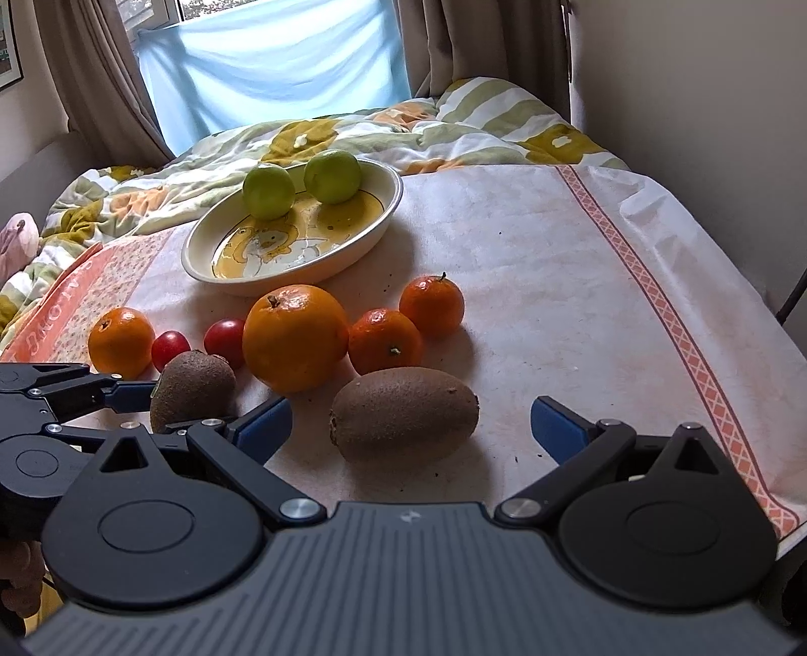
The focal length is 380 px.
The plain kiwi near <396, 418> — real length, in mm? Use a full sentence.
At full length, the plain kiwi near <396, 418> measures close to 64 millimetres.
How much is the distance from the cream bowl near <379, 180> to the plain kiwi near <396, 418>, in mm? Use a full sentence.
The direct distance between the cream bowl near <379, 180> and the plain kiwi near <396, 418> works out to 247 millimetres.
